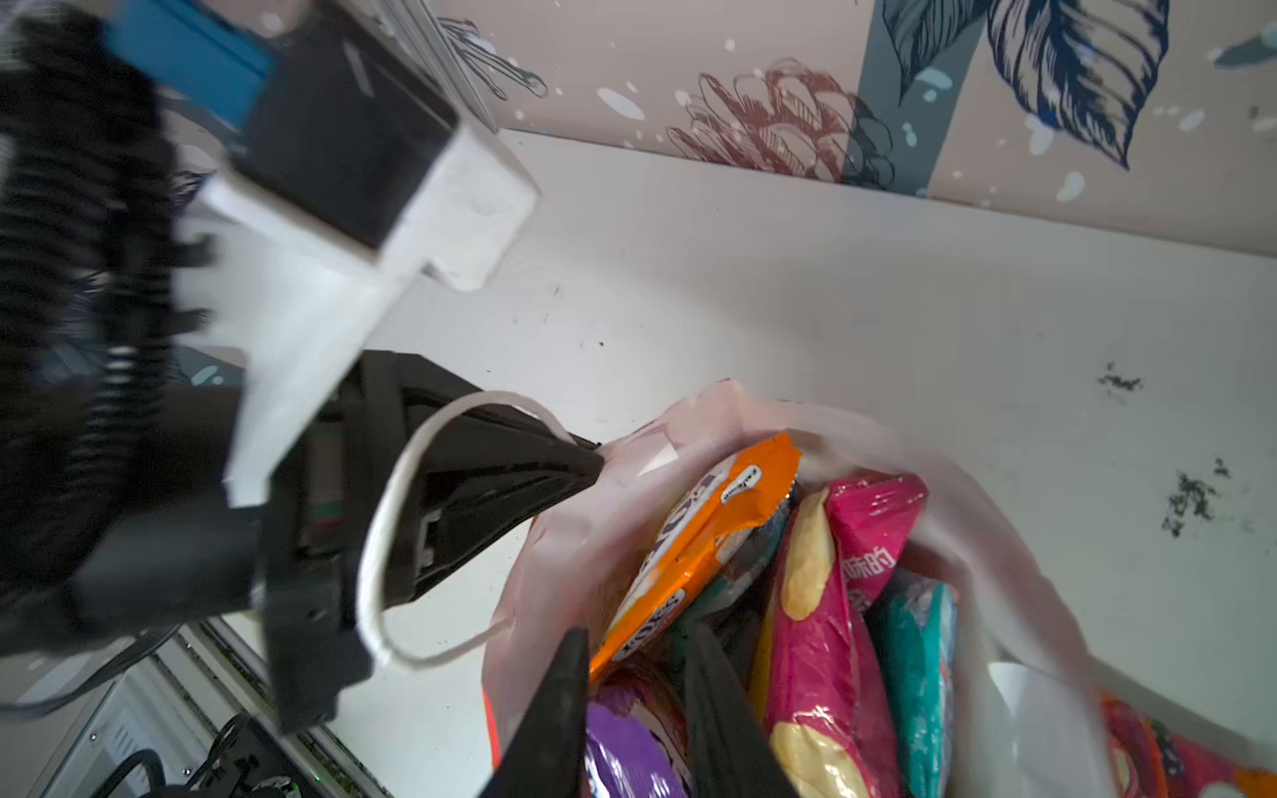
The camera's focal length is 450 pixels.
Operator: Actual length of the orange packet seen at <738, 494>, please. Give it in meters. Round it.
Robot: 0.11
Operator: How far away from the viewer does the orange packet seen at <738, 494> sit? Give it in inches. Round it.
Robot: 8
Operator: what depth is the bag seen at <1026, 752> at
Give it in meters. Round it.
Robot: 0.16
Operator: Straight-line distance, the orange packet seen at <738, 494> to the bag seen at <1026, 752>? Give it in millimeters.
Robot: 127
